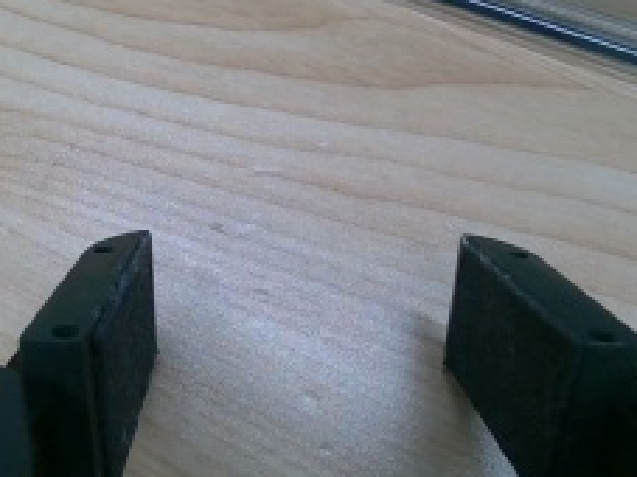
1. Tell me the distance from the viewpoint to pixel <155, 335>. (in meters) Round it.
0.10 m.
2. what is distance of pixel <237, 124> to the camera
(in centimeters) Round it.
Looks like 13 cm.
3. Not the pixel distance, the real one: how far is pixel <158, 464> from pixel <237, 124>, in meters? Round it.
It comes to 0.07 m.
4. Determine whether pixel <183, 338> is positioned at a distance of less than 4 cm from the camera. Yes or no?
no
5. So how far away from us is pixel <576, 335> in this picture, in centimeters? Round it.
7 cm from the camera.
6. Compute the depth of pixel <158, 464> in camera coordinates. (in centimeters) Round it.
It's about 9 cm away.
